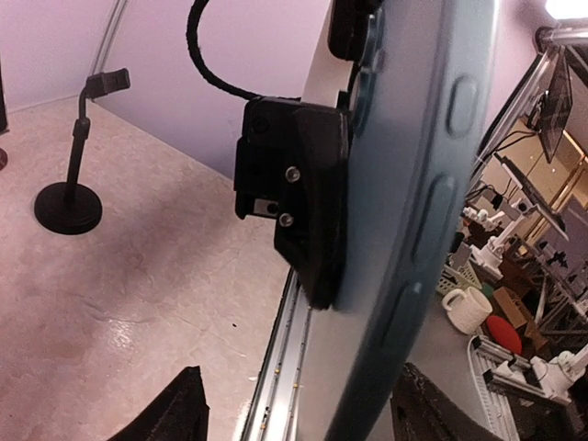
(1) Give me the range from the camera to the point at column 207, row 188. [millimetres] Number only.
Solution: 675
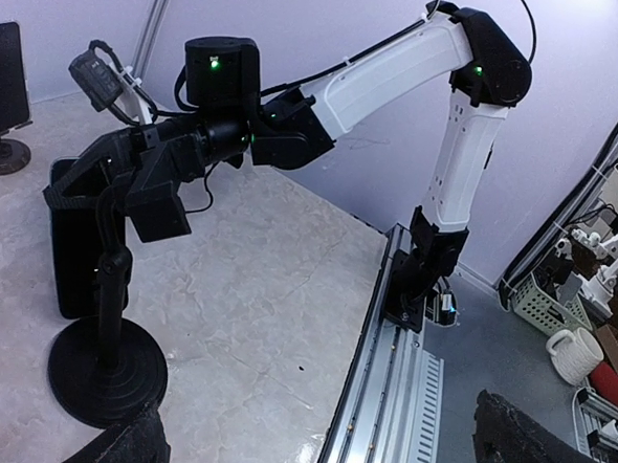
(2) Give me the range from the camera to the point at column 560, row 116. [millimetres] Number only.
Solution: 582
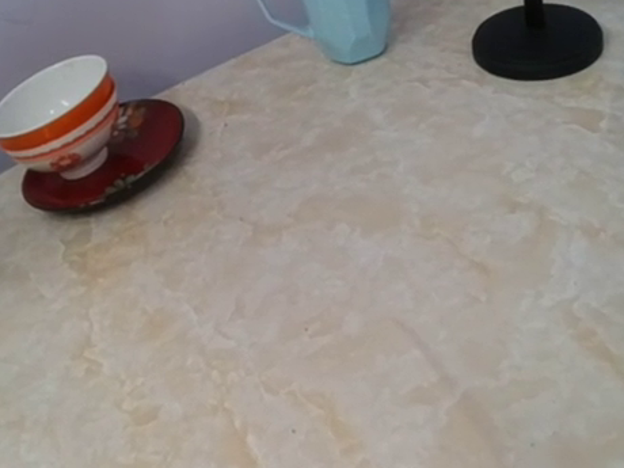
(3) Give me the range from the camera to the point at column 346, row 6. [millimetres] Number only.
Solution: 585
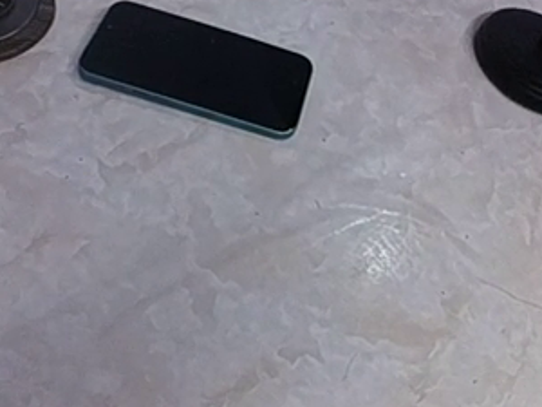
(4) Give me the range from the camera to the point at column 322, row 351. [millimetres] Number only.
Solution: 331
